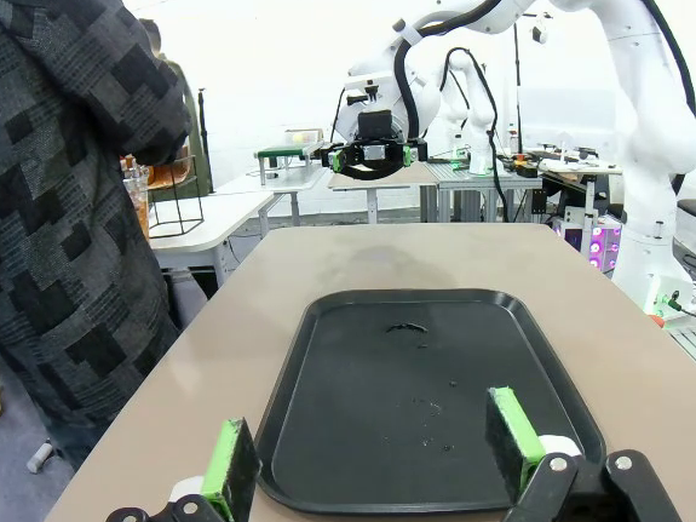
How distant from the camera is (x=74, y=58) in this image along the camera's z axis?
361 millimetres

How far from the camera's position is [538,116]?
232.5 centimetres

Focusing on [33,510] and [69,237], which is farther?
[33,510]

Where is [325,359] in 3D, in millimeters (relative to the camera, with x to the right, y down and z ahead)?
(-24, 101, 443)

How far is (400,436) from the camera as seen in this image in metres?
0.327

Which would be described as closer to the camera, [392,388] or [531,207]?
[392,388]

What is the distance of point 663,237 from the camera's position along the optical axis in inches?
25.60

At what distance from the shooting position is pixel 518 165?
229.4cm

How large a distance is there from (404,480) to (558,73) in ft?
11.227

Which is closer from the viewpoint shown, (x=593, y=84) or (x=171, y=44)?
(x=593, y=84)

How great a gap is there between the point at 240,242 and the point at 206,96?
50.35 inches

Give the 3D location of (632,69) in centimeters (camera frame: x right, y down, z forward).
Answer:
(46.9, -32.3, 57.2)

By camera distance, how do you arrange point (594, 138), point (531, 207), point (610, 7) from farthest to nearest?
1. point (531, 207)
2. point (594, 138)
3. point (610, 7)

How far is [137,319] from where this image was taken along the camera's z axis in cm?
49.8

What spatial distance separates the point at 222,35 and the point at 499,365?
358.5 cm

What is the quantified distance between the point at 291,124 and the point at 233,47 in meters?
0.821

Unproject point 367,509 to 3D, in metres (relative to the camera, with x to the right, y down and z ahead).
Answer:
(0.012, 0.157, 0.248)

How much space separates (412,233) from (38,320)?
0.646 meters

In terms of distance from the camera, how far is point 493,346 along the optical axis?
43.8cm

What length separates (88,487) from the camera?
0.888 feet

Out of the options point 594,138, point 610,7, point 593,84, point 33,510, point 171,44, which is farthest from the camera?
point 171,44

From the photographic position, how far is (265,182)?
2.502 metres

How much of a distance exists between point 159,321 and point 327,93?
3.062 meters
